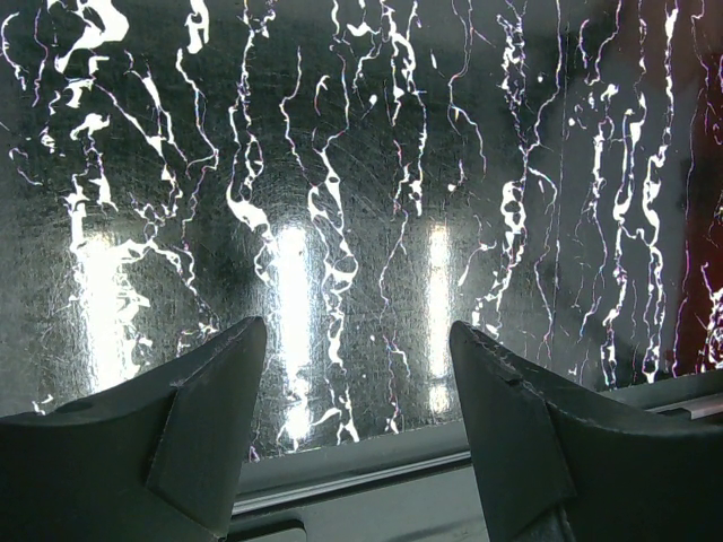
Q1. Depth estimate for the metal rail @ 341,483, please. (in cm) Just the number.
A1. 34.3

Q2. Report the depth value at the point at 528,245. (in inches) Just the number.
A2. 15.0

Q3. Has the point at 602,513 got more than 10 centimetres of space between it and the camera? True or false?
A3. False.

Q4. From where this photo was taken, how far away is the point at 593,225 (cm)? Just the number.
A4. 40.6

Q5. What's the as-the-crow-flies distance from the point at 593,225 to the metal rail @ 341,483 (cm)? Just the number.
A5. 31.8

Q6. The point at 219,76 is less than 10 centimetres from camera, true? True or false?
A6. False.

